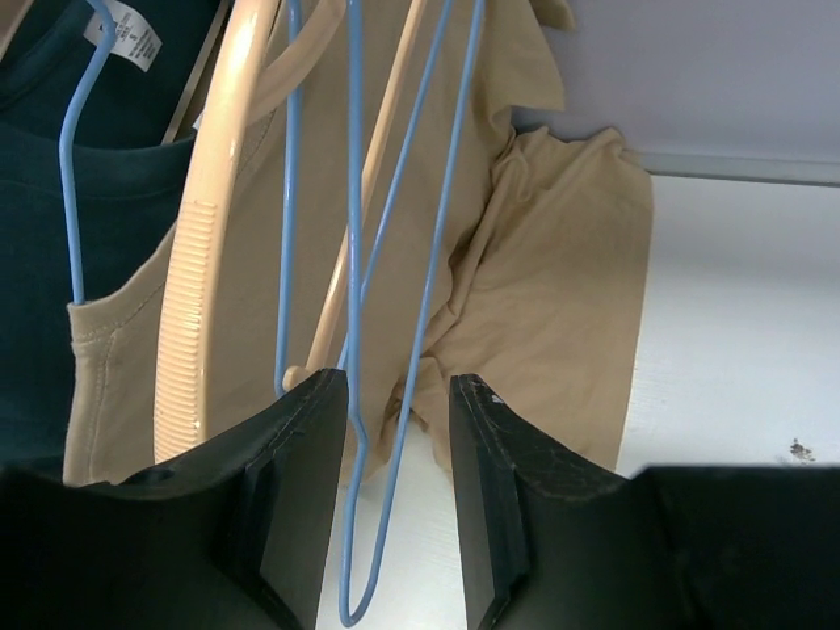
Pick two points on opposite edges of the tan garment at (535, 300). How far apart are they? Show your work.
Physical size ≈ 18.8 cm
Opposite edges: (454, 288), (639, 316)
Size in pixels = √((639 - 454)² + (316 - 288)²) = 187 px
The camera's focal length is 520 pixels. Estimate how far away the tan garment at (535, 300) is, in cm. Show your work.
Depth = focal length · physical size / size in pixels = 520 · 18.8 / 187 = 52.3 cm
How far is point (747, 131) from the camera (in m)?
0.51
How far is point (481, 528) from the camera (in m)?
0.09
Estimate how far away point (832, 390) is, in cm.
44.5
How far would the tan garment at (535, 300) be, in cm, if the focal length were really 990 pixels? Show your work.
Depth = focal length · physical size / size in pixels = 990 · 18.8 / 187 = 99.5 cm
